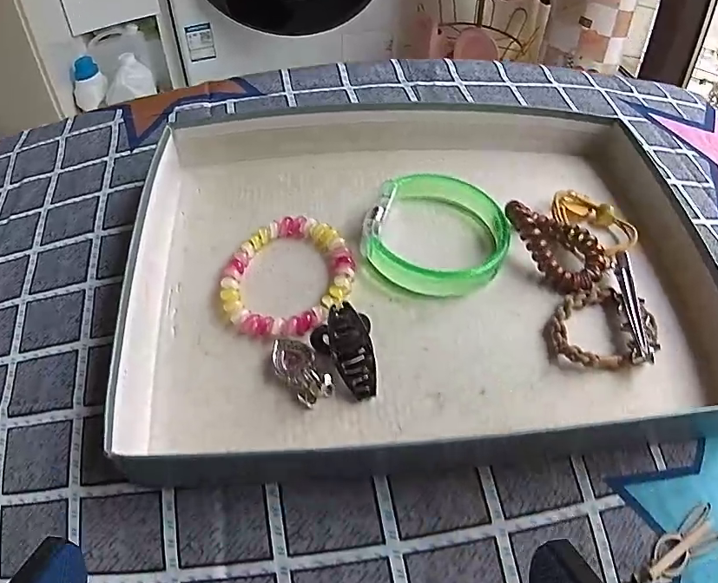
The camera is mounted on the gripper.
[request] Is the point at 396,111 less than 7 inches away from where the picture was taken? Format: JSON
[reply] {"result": false}
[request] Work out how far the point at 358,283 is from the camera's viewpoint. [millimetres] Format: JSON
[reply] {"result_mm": 260}
